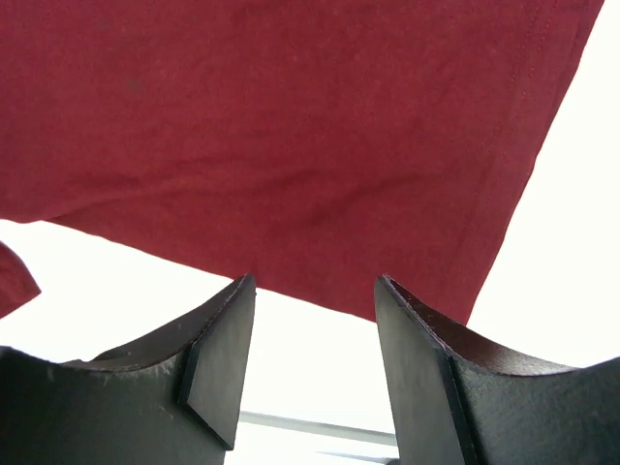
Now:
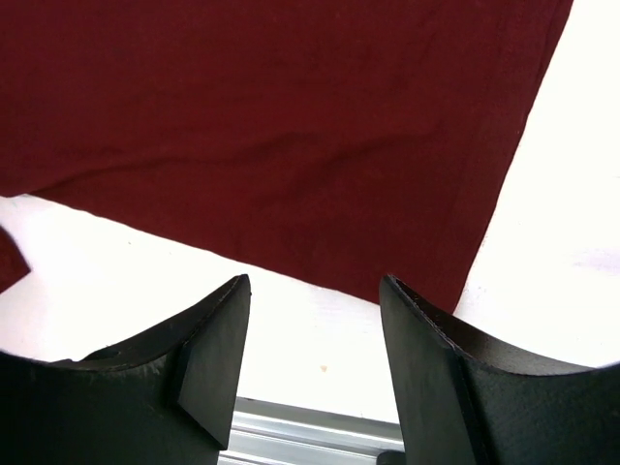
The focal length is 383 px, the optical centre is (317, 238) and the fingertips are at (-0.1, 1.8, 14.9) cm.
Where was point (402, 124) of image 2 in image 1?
[418, 162]
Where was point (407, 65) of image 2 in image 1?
[424, 107]
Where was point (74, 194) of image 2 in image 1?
[89, 220]
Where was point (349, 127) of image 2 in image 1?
[366, 164]
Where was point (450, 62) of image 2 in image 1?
[466, 106]
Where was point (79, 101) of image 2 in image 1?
[96, 131]
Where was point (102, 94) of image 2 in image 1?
[119, 125]
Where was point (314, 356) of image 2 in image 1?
[319, 371]
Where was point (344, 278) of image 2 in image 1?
[356, 303]
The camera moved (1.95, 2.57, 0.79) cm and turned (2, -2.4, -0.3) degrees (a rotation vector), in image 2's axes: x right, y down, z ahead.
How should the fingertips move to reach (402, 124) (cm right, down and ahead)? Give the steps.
Match in image 1: (418, 162)
Lens distortion: small
With the camera's turn undone = (418, 162) rotated by (-2, 2.4, 0.3) degrees = (435, 176)
Shift in y = 176 - 124 = 52 px
Pixels from centre = 176 - 238 = -62 px
Depth = (focal length * move down - pixels from centre * move ahead) / shift = (383 * 2.57 - (-62) * 0.79) / 52 = (984.31 - (-48.98)) / 52 = 1033.29 / 52 = 19.9 cm
Right of the camera = (x - centre x) * depth / focal length = (402 - 317) * 19.9 / 383 = 4.4 cm
Down from the camera = (y - centre y) * depth / focal length = (124 - 238) * 19.9 / 383 = -5.9 cm
Offset = (right, down, depth) - fingertips = (4.4, -5.9, 19.9) - (-0.1, 1.8, 14.9) = (4.5, -7.7, 5.0) cm
Would the fingertips close on that exact spot? no
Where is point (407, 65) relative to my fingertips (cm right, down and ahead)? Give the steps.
Match in image 1: (424, 107)
Lens distortion: small
With the camera's turn undone = (424, 107) rotated by (-2, 2.4, 0.3) degrees = (441, 121)
Shift in y = 121 - 65 = 56 px
Pixels from centre = 121 - 238 = -117 px
Depth = (focal length * move down - pixels from centre * move ahead) / shift = (383 * 2.57 - (-117) * 0.79) / 56 = (984.31 - (-92.43)) / 56 = 1076.74 / 56 = 19.2 cm
Right of the camera = (x - centre x) * depth / focal length = (407 - 317) * 19.2 / 383 = 4.5 cm
Down from the camera = (y - centre y) * depth / focal length = (65 - 238) * 19.2 / 383 = -8.7 cm
Offset = (right, down, depth) - fingertips = (4.5, -8.7, 19.2) - (-0.1, 1.8, 14.9) = (4.6, -10.5, 4.3) cm
Would the fingertips close on that exact spot? no
